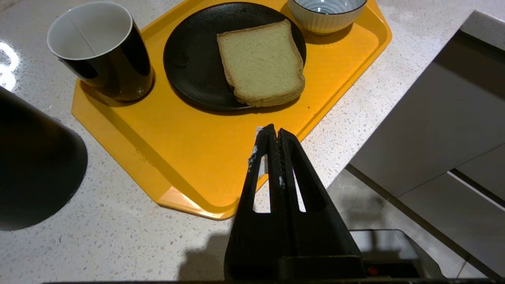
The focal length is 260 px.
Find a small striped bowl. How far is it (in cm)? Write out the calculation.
Pixel: (325, 16)
Edge pixels: (294, 17), (357, 17)
Size in pixels = 357 - 294 = 63 px
True size ≈ 8.5 cm
Distance from the camera = focal length · true size / size in pixels = 260 · 8.5 / 63 = 35.1 cm
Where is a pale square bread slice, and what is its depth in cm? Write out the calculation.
Pixel: (258, 50)
Edge pixels: (225, 74), (301, 57)
Size in pixels = √((301 - 225)² + (74 - 57)²) = 78 px
True size ≈ 10.2 cm
Distance from the camera = focal length · true size / size in pixels = 260 · 10.2 / 78 = 34.0 cm
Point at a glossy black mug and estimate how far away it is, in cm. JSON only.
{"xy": [95, 42], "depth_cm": 32.0}
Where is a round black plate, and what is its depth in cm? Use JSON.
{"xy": [191, 57], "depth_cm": 37.2}
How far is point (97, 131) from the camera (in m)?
0.308
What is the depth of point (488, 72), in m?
0.490
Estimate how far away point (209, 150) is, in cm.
31.9
